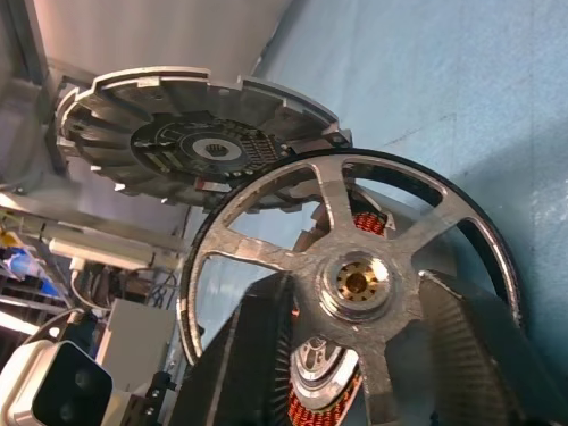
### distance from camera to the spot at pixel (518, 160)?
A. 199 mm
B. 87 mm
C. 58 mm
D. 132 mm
D

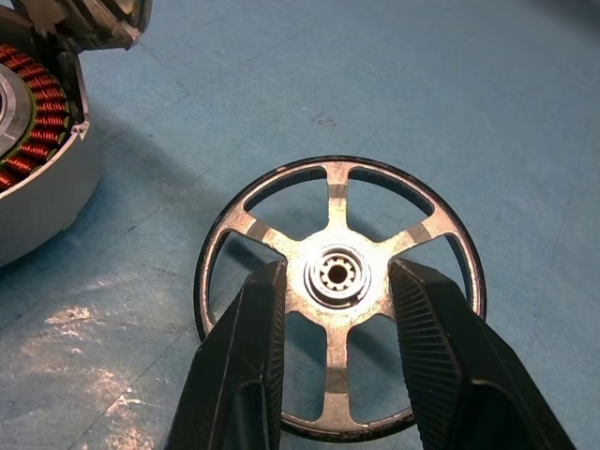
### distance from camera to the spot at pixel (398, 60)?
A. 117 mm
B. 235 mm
B

